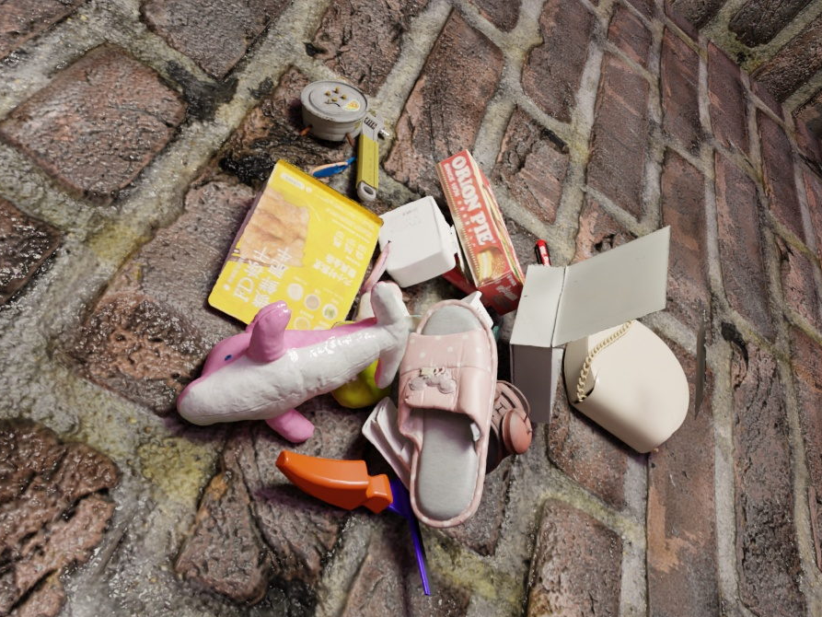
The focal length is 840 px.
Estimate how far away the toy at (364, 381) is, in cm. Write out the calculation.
Edge pixels: (331, 394), (378, 360)
Real span ≈ 7.0 cm
Apparent span = sqrt((378 - 331)^2 + (394 - 360)^2) = 58 px
Depth = focal length * real span / apparent span = 840 * 7.0 / 58 = 101.4 cm
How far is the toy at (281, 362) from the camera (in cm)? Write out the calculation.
Edge pixels: (191, 423), (398, 286)
Real span ≈ 27.7 cm
Apparent span = sqrt((398 - 191)^2 + (423 - 286)^2) = 248 px
Depth = focal length * real span / apparent span = 840 * 27.7 / 248 = 93.8 cm
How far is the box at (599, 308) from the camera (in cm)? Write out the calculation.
Edge pixels: (511, 382), (670, 226)
Real span ≈ 29.8 cm
Apparent span = sqrt((670 - 511)^2 + (382 - 226)^2) = 223 px
Depth = focal length * real span / apparent span = 840 * 29.8 / 223 = 112.3 cm
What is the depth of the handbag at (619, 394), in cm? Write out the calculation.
Edge pixels: (570, 343), (682, 424)
Real span ≈ 22.2 cm
Apparent span = sqrt((682 - 570)^2 + (424 - 343)^2) = 138 px
Depth = focal length * real span / apparent span = 840 * 22.2 / 138 = 135.1 cm
